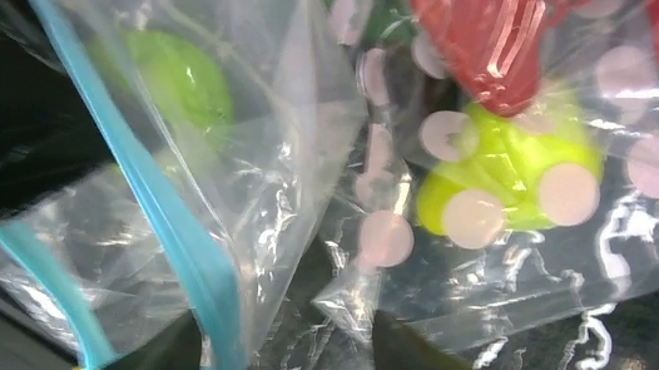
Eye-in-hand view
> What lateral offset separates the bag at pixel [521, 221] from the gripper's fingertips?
4.3 in right or so.
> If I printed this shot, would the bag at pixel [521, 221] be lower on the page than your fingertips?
No.
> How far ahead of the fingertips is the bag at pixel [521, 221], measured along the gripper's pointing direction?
Estimated 3.1 in.
